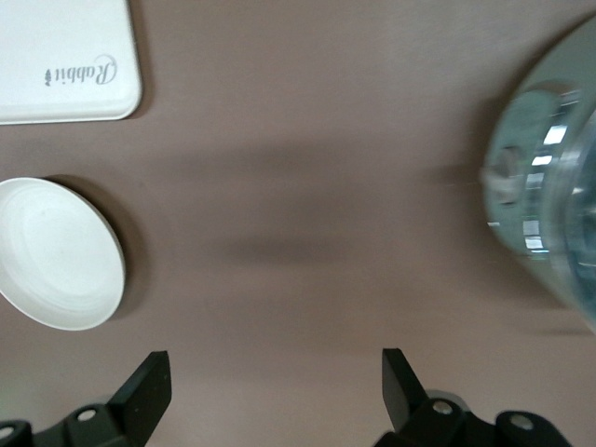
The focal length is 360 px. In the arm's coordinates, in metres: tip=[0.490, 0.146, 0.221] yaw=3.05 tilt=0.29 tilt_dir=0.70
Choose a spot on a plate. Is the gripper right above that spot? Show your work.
Plate: pixel (62, 275)
Spot straight below the gripper: (331, 216)
Offset right in the image ~ -0.344 m
Offset up in the image ~ -0.095 m
Image right, in the arm's axes = (cos(yaw), sin(yaw)) = (cos(3.05), sin(3.05)) = (-0.996, 0.091)
Image up, in the arm's axes = (-sin(yaw), cos(yaw)) = (-0.091, -0.996)
Move = offset right * image right + offset up * image up = -0.344 * (-0.996, 0.091) + (-0.095) * (-0.091, -0.996) = (0.351, 0.063) m
Target = tip + move = (0.490, 0.146) + (0.351, 0.063) = (0.841, 0.209) m
Length of the move = sqrt(0.351**2 + 0.063**2) = 0.357 m
Lined up (within 0.02 m)? 0.357 >= 0.02, so no
